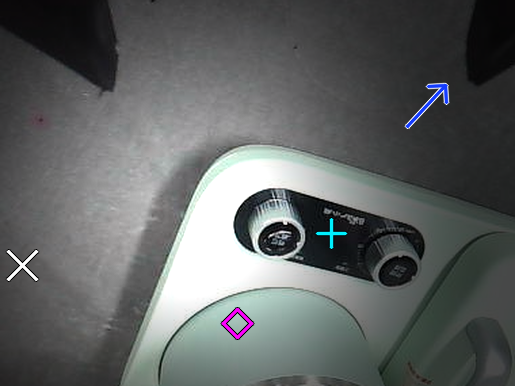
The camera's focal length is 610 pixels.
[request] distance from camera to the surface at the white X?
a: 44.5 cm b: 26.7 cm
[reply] a
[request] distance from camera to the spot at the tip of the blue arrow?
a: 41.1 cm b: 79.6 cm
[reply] a
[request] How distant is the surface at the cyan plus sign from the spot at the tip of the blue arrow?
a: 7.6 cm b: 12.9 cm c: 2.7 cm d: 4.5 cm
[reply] b
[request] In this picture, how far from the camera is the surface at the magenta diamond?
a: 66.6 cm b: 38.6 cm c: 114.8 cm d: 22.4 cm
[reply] b
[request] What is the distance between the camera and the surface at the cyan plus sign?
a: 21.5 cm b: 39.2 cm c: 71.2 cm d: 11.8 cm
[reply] b
